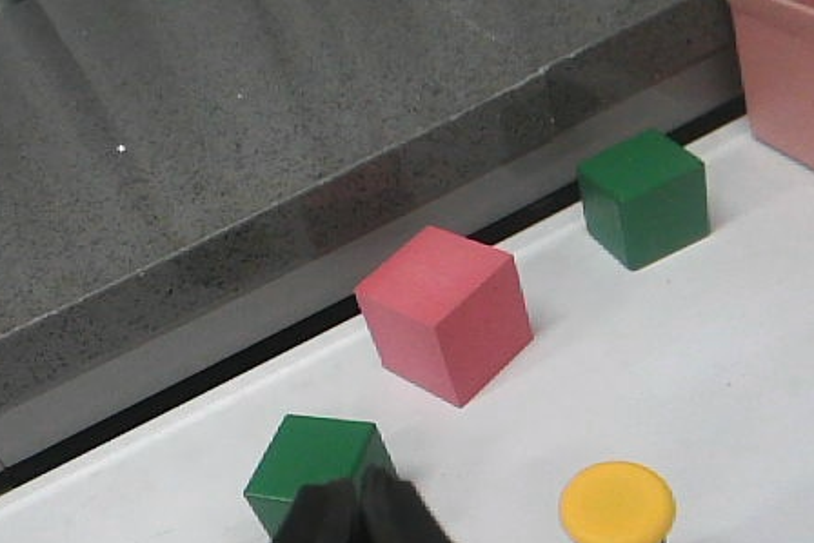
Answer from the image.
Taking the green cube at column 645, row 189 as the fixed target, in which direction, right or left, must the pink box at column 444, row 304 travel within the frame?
Right.
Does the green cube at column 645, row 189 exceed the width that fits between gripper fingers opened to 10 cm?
No.
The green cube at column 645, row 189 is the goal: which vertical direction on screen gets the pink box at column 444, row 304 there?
Up.
